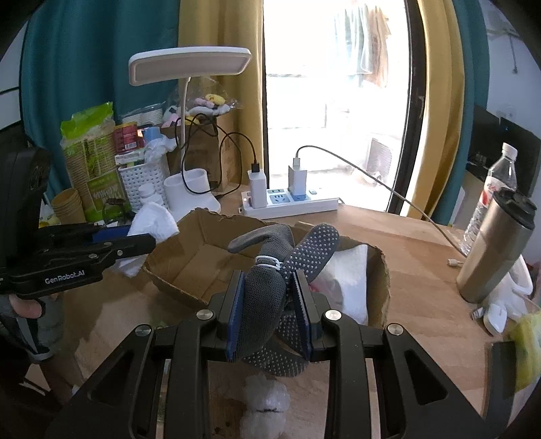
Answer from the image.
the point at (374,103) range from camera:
1.199 m
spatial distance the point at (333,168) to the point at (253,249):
2.106 m
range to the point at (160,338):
0.065 m
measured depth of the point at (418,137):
0.829 m
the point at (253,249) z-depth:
0.290 m
